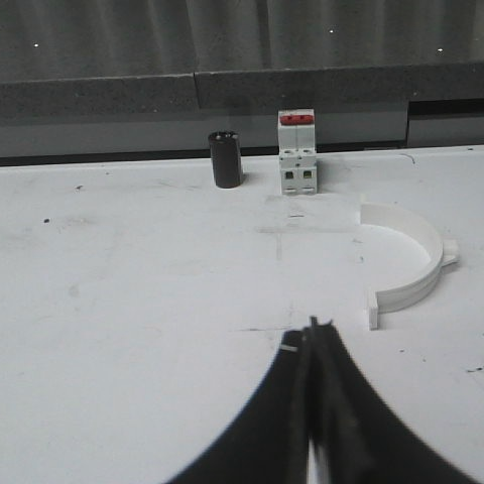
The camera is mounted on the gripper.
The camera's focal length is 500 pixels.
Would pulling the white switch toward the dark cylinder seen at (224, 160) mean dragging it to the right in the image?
No.
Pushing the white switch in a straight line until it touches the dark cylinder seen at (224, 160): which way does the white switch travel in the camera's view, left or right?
Left.
